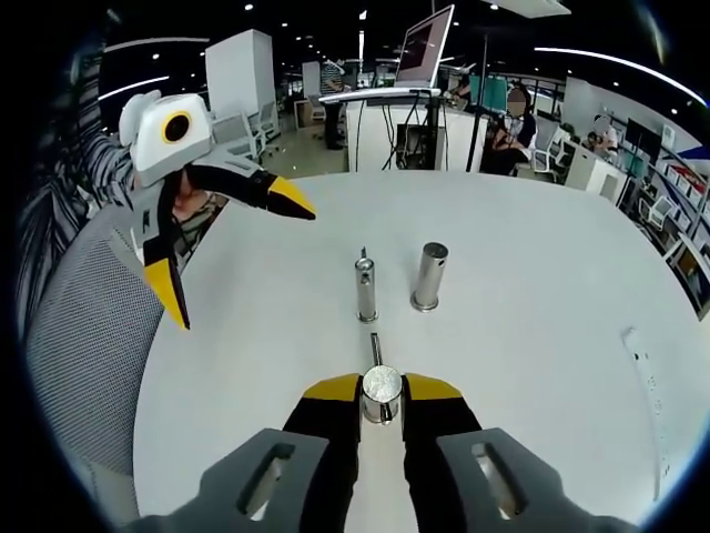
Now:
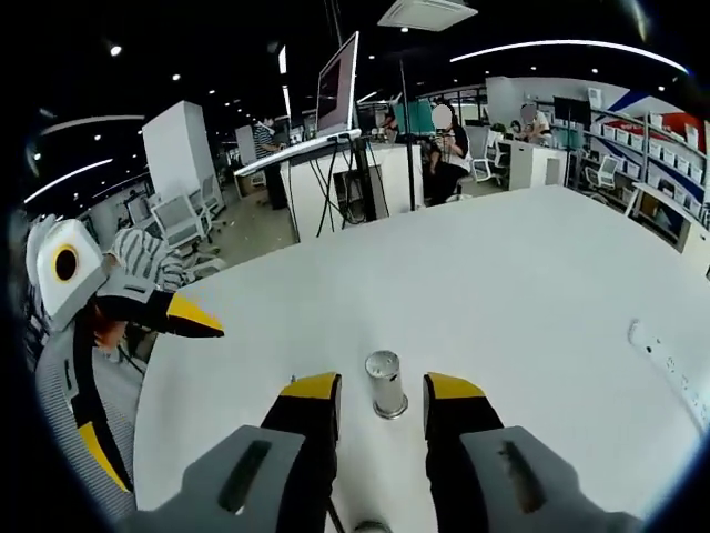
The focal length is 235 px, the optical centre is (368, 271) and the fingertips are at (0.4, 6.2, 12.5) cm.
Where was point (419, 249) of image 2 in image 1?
[471, 203]
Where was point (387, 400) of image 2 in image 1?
[425, 293]
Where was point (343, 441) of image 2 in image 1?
[378, 316]
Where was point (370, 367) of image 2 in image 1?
[426, 249]
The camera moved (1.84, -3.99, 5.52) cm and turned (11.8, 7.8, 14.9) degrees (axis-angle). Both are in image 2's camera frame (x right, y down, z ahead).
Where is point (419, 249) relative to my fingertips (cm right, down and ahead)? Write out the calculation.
Same point in image 1: (471, 203)
Lens distortion: too large to triangulate
Depth ≈ 34.3 cm
Right of the camera ≈ 7.6 cm
Down from the camera ≈ -3.3 cm
From the fingertips = (right, down, depth) - fingertips = (7.6, -3.3, 34.3) - (0.4, 6.2, 12.5) = (7.2, -9.5, 21.8) cm
Between the fingers? no
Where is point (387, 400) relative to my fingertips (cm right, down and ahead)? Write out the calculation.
Same point in image 1: (425, 293)
Lens distortion: too large to triangulate
Depth ≈ 13.4 cm
Right of the camera ≈ 1.2 cm
Down from the camera ≈ 8.3 cm
From the fingertips = (right, down, depth) - fingertips = (1.2, 8.3, 13.4) - (0.4, 6.2, 12.5) = (0.8, 2.1, 0.9) cm
Between the fingers? no
